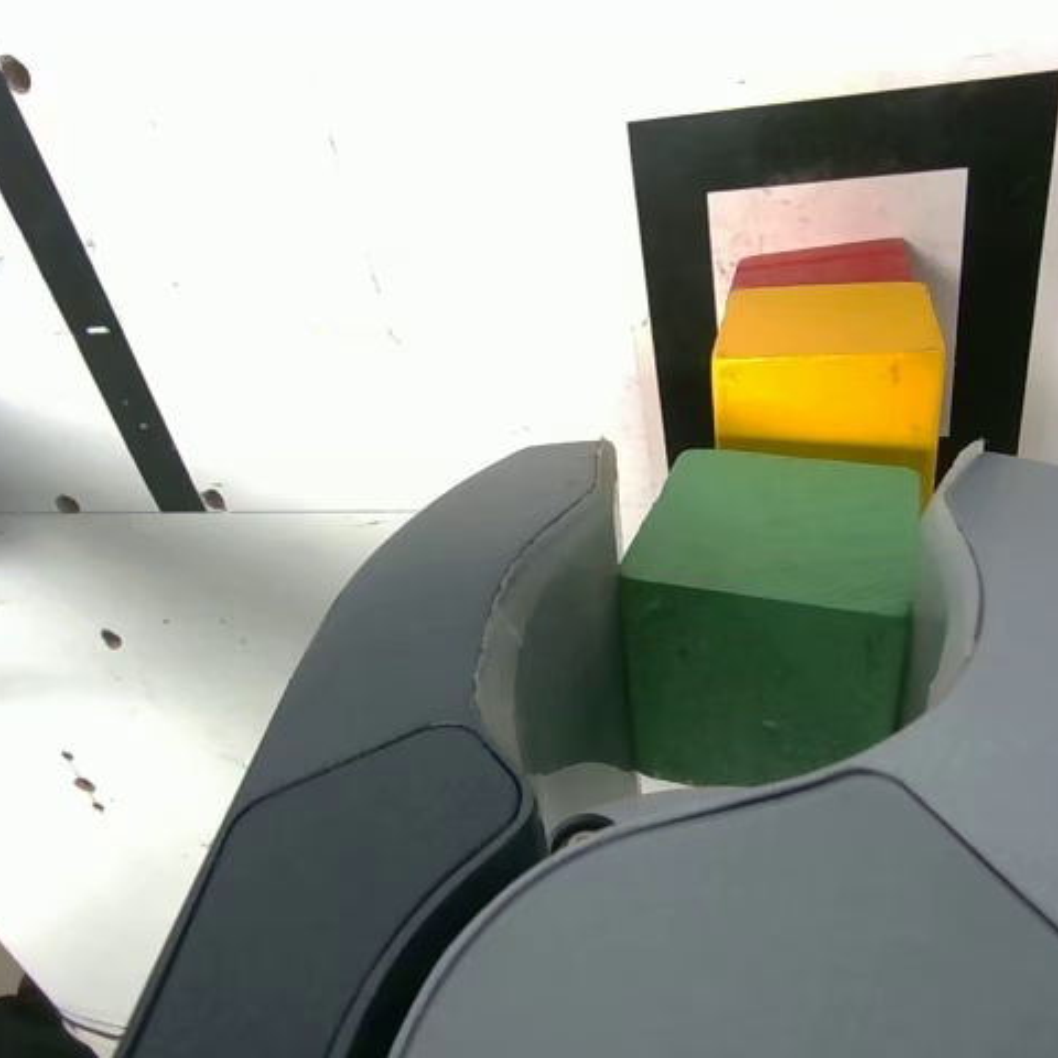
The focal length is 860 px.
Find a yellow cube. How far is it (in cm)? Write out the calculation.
Position in the image: (829, 373)
Endpoints: (713, 376), (942, 394)
Apparent size = sqrt((942 - 713)^2 + (394 - 376)^2) = 230 px
Actual size ≈ 4.0 cm
Distance = focal length * actual size / apparent size = 860 * 4.0 / 230 = 15.0 cm
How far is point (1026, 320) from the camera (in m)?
0.215
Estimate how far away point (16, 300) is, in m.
0.273
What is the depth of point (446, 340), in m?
0.251
